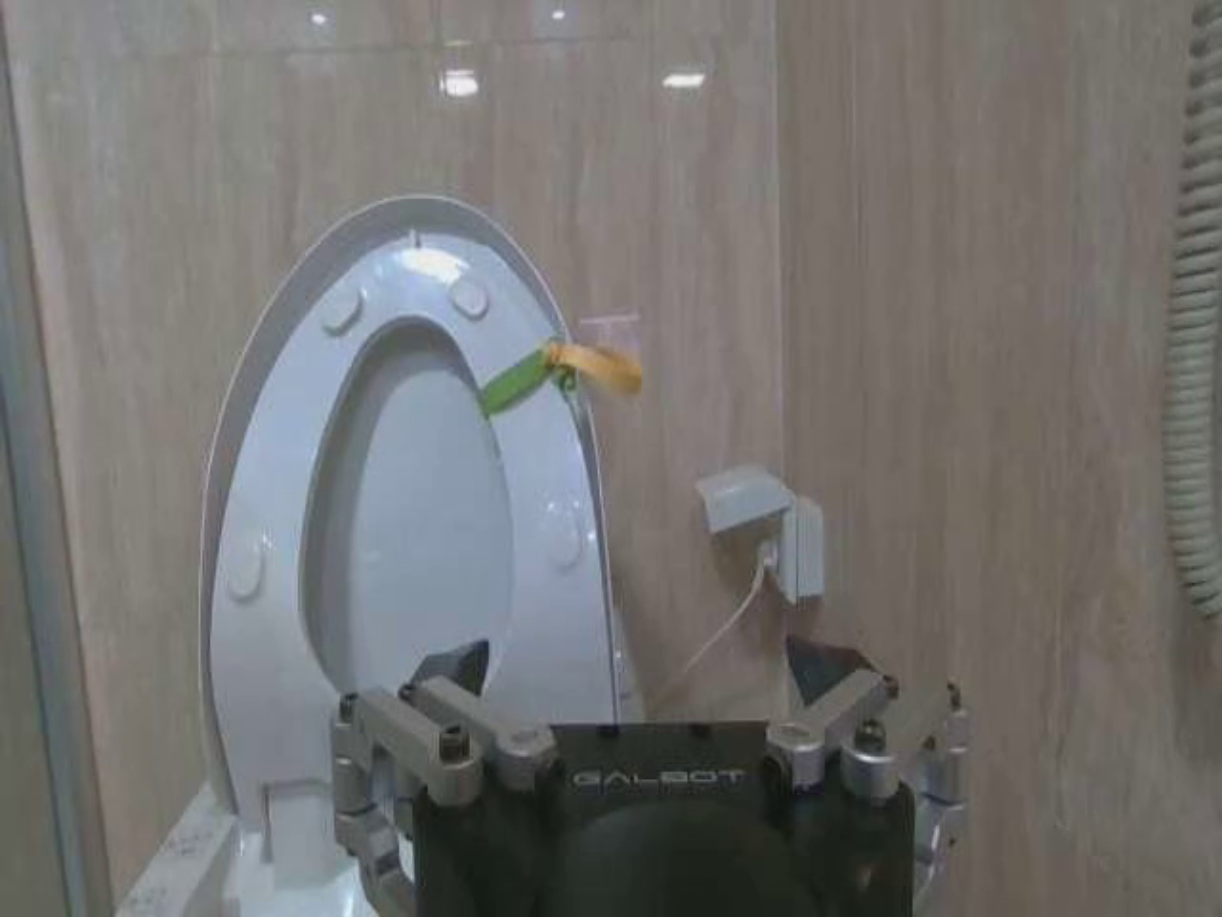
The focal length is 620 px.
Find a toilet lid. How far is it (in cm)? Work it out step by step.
Pixel: (388, 526)
Endpoints: (206, 523), (598, 490)
Size in the image = √((598 - 206)² + (523 - 490)²) = 393 px
True size ≈ 36.4 cm
Depth = focal length × true size / size in the image = 620 × 36.4 / 393 = 57.4 cm
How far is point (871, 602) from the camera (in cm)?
68.8
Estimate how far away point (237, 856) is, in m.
0.600
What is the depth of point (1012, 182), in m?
0.441
